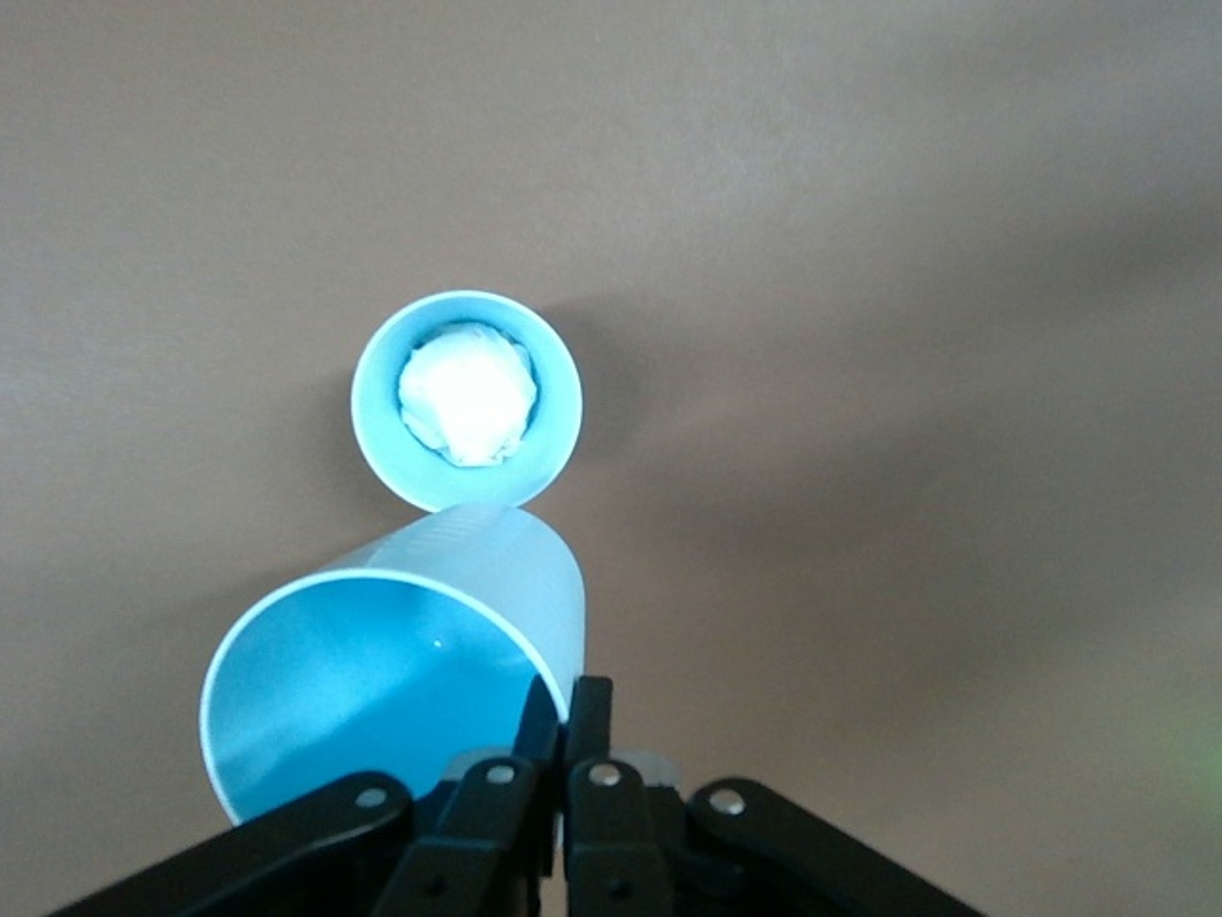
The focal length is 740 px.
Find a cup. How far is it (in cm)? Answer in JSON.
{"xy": [401, 459], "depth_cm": 24.8}
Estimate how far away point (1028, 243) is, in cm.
36.9
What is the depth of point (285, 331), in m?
0.309
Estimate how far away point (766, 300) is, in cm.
34.7
